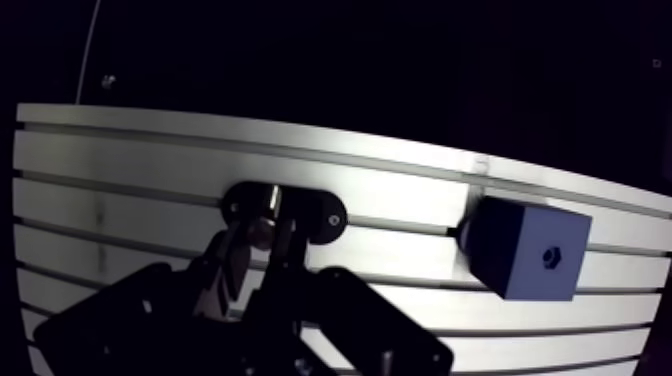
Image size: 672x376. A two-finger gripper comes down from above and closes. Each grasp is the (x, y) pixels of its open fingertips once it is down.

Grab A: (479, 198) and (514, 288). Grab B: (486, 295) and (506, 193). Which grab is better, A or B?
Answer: B

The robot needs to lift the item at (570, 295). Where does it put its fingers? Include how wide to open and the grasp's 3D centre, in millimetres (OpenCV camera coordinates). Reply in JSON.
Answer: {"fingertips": [[488, 296], [522, 195]], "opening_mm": 90, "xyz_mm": [145, 40, 294]}

